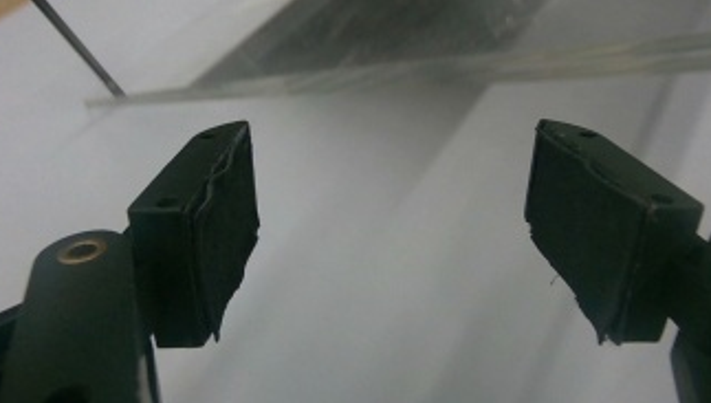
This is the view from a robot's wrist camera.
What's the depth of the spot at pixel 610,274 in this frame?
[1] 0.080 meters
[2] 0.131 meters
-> 1
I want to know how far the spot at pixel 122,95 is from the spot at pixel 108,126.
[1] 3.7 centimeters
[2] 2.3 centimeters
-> 2
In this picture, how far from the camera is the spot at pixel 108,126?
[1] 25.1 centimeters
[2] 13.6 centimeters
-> 1
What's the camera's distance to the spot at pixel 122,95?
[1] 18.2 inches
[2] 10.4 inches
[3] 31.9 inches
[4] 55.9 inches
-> 2
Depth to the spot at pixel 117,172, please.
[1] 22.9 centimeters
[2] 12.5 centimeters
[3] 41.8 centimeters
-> 1
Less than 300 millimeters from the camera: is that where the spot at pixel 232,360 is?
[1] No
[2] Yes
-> 2
